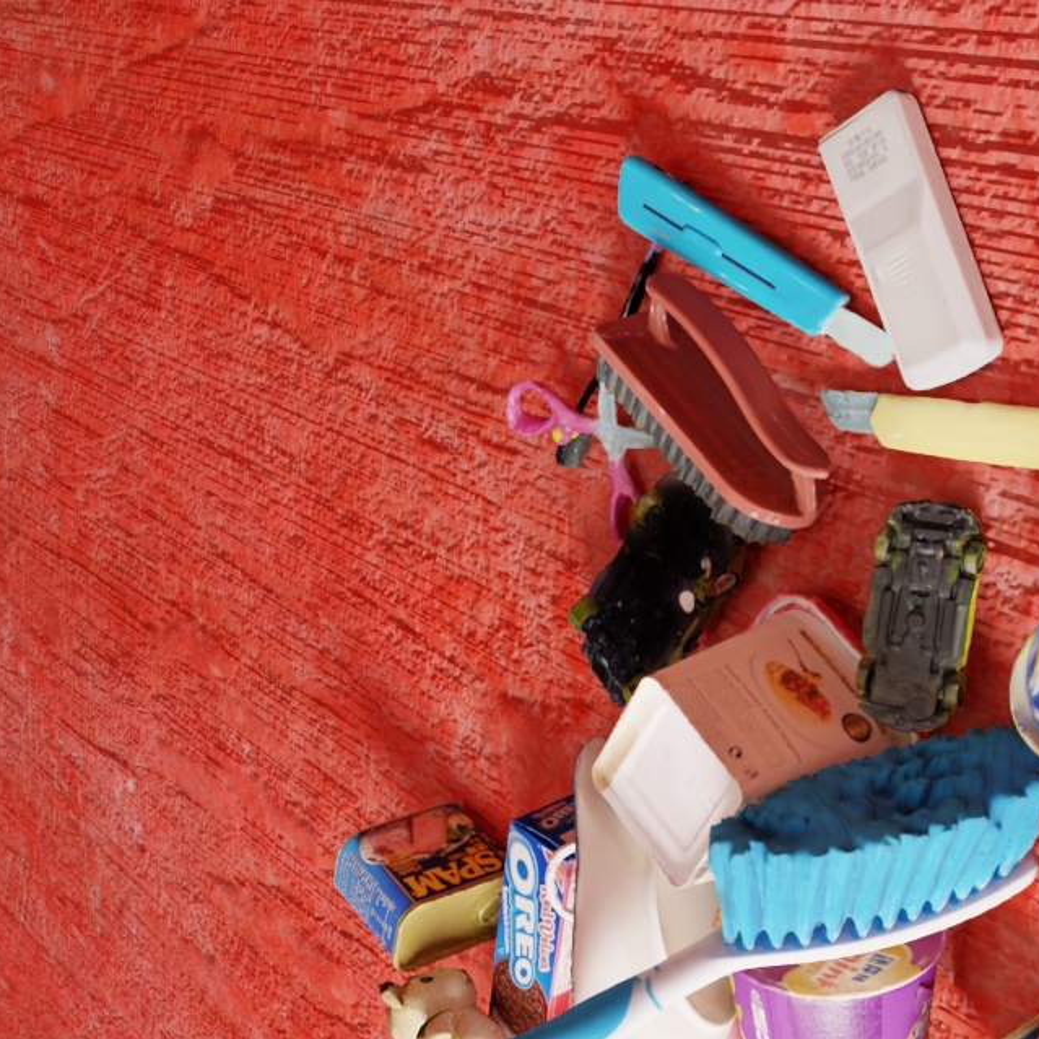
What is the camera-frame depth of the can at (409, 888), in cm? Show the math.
Opposite edges: (355, 912), (502, 853)
Physical size across the line of sight ≈ 10.3 cm
Size in pixels = √((502 − 355)² + (912 − 853)²) = 158 px
Focal length ≈ 1490 px
Depth = focal length × physical size ÷ size in pixels = 1490 × 10.3 ÷ 158 = 97.1 cm
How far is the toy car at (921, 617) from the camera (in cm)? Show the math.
Opposite edges: (938, 501), (900, 731)
Physical size across the line of sight ≈ 10.5 cm
Size in pixels = √((938 − 900)² + (731 − 501)²) = 233 px
Depth = focal length × physical size ÷ size in pixels = 1490 × 10.5 ÷ 233 = 67.1 cm
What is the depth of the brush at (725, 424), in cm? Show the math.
Opposite edges: (624, 317), (813, 523)
Physical size across the line of sight ≈ 13.7 cm
Size in pixels = √((813 − 624)² + (523 − 317)²) = 280 px
Depth = focal length × physical size ÷ size in pixels = 1490 × 13.7 ÷ 280 = 72.9 cm
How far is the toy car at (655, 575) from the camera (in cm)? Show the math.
Opposite edges: (712, 511), (593, 674)
Physical size across the line of sight ≈ 10.8 cm
Size in pixels = √((712 − 593)² + (674 − 511)²) = 202 px
Depth = focal length × physical size ÷ size in pixels = 1490 × 10.8 ÷ 202 = 79.7 cm
